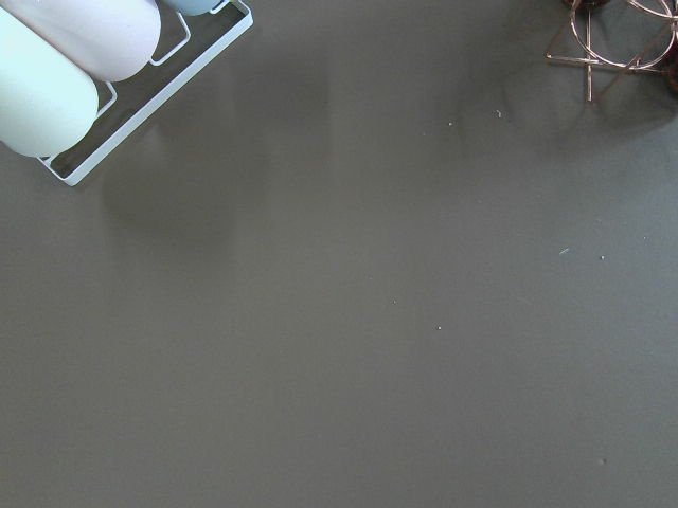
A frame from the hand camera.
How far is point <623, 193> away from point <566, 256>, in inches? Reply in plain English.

About 3.2 inches apart.

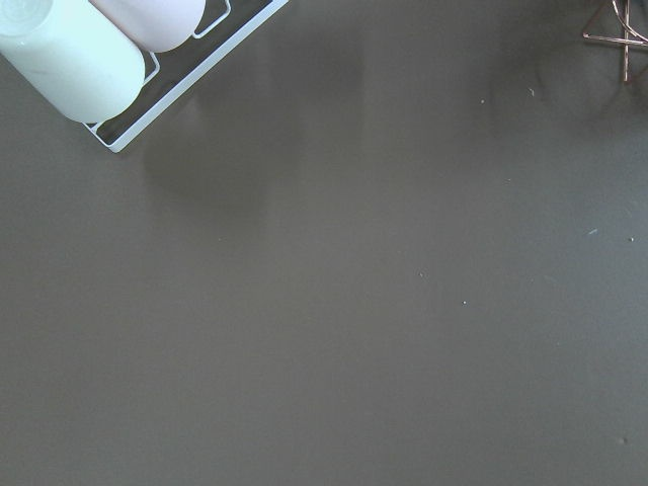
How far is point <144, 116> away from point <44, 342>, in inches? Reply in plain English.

About 8.3 inches apart.

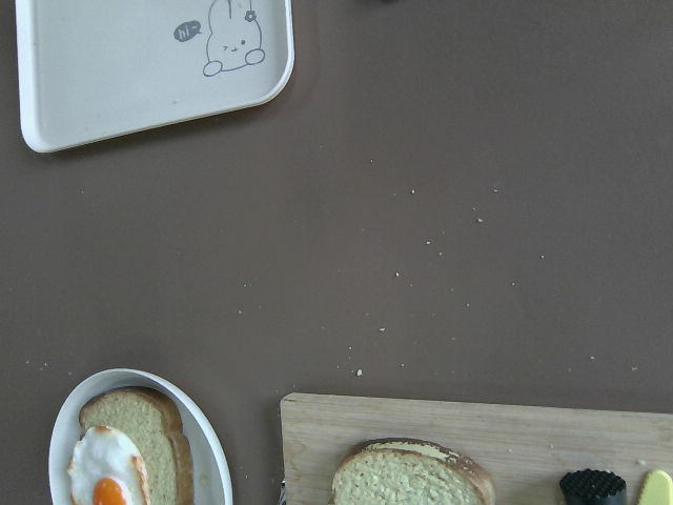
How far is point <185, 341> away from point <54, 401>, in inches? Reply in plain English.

About 7.2 inches apart.

